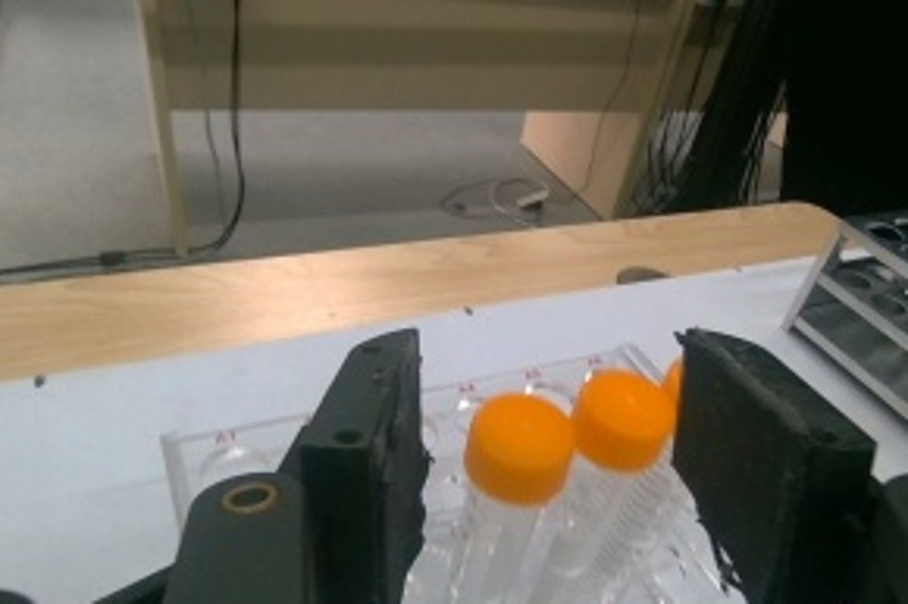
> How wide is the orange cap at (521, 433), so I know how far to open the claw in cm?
Approx. 1.9 centimetres.
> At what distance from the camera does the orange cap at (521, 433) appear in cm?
Approx. 13.0 centimetres.
